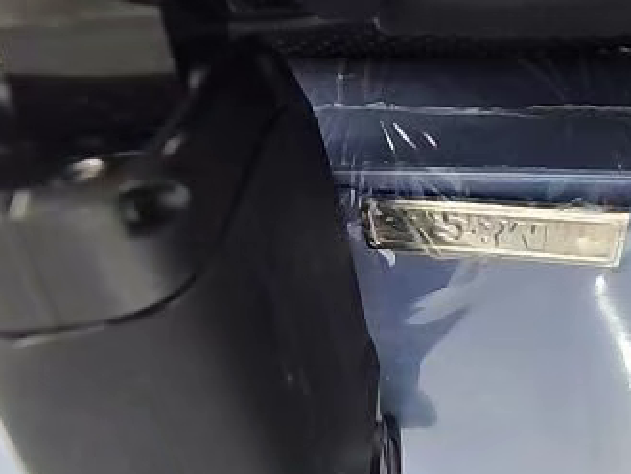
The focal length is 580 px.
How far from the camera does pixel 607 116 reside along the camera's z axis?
0.083m

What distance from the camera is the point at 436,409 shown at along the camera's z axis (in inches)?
4.50

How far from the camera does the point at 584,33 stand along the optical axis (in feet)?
0.198

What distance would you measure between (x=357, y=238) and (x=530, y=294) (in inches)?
1.18

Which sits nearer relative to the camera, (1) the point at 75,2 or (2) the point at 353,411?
(1) the point at 75,2

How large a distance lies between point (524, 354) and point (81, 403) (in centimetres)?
7.2

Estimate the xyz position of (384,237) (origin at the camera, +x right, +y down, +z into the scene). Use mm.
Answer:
(11, 0, 91)

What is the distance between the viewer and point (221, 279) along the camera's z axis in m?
0.052

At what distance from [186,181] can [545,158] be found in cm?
5.5

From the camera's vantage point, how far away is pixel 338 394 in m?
0.075

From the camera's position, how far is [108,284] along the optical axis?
4.9 centimetres

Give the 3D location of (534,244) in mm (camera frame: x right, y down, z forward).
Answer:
(34, 1, 86)

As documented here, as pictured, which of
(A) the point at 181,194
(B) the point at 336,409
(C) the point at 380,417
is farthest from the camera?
(C) the point at 380,417

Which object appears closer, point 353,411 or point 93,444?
point 93,444

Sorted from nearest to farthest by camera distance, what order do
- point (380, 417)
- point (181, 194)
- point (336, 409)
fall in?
point (181, 194)
point (336, 409)
point (380, 417)

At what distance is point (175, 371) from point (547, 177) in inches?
2.22

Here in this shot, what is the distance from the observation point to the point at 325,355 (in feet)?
0.231

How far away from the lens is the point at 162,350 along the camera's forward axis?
0.053 metres

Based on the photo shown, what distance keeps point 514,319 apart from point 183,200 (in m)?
0.067

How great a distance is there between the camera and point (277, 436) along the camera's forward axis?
6.2 centimetres

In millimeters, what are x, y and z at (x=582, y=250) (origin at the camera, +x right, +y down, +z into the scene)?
(41, 2, 84)

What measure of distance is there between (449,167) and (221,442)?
48mm
